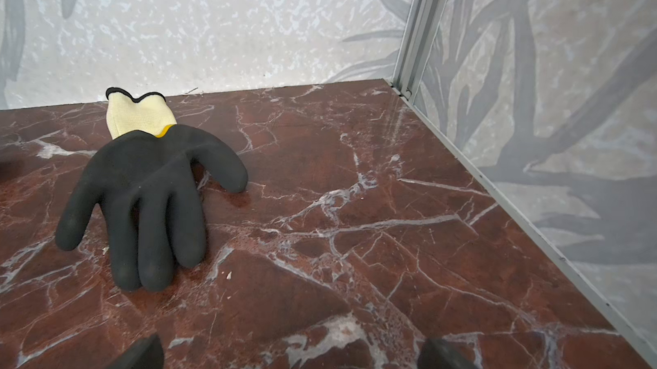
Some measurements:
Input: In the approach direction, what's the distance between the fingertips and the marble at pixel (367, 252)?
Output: 11 centimetres
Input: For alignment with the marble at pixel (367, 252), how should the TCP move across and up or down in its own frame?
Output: 6 centimetres right, then 5 centimetres down
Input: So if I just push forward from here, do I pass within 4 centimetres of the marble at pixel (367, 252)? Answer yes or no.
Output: no
